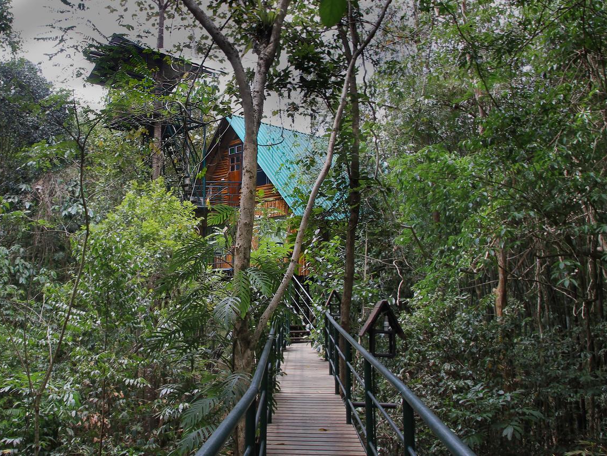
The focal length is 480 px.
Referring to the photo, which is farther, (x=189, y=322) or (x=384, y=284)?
(x=384, y=284)

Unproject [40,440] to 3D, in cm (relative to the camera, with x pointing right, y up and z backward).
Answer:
(-355, -286, -653)

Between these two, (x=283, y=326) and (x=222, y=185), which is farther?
(x=222, y=185)

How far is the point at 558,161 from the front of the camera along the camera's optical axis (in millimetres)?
4385

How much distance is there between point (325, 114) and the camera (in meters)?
5.96

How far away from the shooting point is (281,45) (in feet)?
13.8

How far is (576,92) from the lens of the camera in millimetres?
5458

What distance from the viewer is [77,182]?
27.8 feet

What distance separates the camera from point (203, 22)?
10.2 ft

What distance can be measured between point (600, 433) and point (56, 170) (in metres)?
11.2

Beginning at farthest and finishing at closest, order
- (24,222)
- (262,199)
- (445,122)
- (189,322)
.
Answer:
(445,122) → (24,222) → (262,199) → (189,322)

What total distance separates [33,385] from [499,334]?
18.8ft

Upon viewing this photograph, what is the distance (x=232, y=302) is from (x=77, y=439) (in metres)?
4.52

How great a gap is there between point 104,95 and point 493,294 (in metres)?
6.09

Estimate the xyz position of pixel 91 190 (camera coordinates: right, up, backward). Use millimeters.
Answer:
(-4504, 793, -10239)

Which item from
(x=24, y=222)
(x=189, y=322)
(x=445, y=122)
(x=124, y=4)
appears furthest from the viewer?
(x=445, y=122)

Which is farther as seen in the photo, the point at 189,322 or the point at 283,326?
the point at 283,326

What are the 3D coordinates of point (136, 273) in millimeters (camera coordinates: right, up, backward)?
(-2240, -610, -6456)

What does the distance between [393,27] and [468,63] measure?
7.87 feet

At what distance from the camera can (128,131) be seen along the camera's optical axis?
21.2 ft

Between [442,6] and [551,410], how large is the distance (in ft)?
18.3

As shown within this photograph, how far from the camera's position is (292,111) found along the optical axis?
16.4 feet

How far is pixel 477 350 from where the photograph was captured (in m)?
5.52
